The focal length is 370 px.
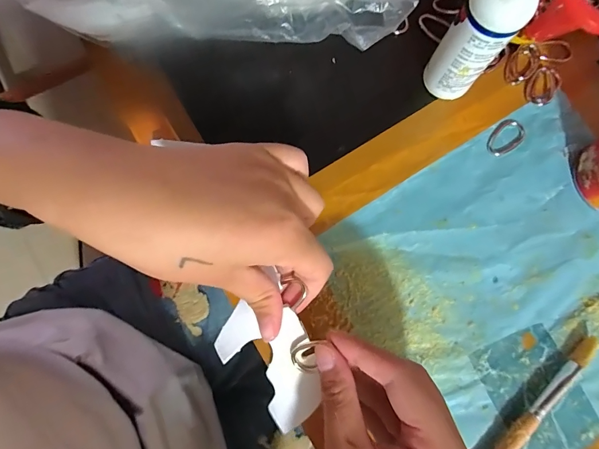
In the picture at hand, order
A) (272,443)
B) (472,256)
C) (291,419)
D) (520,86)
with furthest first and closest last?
(272,443) > (520,86) > (472,256) > (291,419)

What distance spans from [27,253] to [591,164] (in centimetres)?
131.7

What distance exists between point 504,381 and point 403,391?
0.125 m

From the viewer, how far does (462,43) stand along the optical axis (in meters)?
0.243

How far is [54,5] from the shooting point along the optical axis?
293 mm

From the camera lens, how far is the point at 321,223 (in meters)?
0.279

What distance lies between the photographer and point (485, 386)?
0.847 feet

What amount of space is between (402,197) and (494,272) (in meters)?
0.087

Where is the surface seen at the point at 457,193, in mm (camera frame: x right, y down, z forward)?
(121, -23, 285)

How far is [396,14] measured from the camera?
0.267 m

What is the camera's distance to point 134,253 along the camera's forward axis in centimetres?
15.9

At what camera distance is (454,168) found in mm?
290

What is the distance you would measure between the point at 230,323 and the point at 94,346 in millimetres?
163

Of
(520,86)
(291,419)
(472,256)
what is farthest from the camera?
(520,86)

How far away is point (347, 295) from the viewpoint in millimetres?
269

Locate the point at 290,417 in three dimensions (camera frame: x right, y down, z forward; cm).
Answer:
(-0.6, 12.4, 23.7)

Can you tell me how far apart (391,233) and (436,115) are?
106 millimetres

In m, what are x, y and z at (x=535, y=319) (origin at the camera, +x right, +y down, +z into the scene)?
(0.170, 0.069, 0.268)

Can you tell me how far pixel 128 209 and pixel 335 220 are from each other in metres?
0.162

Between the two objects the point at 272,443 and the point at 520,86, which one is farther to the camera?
the point at 272,443

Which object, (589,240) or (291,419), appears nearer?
(291,419)

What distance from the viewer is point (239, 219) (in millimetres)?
163

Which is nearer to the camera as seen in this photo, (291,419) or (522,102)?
(291,419)
